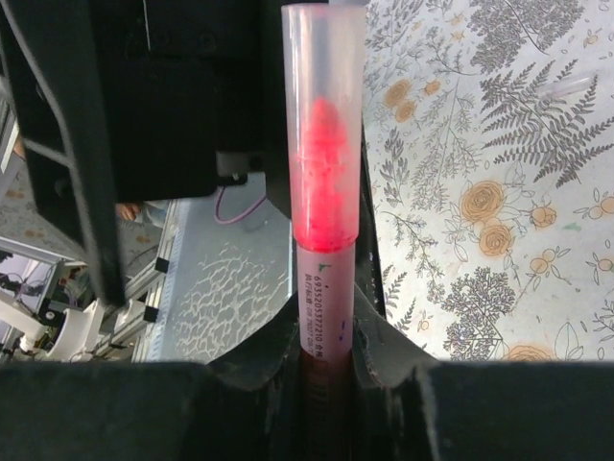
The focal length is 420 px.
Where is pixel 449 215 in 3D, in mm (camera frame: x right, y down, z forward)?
(130, -13, 370)

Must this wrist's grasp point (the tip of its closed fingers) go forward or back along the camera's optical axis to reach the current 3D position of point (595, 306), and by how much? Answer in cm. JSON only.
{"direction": "forward", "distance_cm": 10.2}

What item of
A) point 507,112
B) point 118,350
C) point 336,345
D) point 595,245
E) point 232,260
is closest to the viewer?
point 336,345

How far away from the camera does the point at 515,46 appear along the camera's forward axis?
0.391 meters

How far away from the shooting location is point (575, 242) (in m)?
0.276

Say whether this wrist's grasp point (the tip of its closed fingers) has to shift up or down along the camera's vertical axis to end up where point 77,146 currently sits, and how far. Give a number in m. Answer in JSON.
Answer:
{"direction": "up", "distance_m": 0.040}

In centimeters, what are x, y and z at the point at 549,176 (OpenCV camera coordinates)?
(18.8, -4.2, 31.1)

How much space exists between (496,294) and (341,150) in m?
0.285

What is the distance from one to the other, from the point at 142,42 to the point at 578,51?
1.160 feet

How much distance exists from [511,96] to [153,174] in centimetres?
34.2

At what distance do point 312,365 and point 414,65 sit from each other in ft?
1.613

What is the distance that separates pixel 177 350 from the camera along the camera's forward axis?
2.180 ft

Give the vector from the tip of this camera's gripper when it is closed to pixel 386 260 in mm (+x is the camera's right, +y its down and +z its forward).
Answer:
(70, 10, 256)

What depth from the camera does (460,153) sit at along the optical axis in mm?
389

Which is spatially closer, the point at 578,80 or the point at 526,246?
the point at 526,246

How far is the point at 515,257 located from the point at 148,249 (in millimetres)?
2319

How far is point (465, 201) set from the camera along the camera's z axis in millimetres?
361

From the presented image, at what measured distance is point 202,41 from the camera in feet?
0.486

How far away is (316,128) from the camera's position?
0.062 m

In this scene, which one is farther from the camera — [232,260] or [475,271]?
[232,260]

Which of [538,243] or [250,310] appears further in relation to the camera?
[250,310]

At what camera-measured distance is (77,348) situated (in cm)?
93.2

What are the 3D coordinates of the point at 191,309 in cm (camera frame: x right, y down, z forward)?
(-18.8, 13.0, 68.7)

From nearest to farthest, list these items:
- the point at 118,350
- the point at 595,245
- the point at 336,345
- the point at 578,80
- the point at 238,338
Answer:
the point at 336,345 < the point at 595,245 < the point at 578,80 < the point at 238,338 < the point at 118,350

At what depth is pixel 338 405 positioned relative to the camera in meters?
0.088

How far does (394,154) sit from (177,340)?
46.1 centimetres

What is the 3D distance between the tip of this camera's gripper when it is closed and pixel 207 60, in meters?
0.092
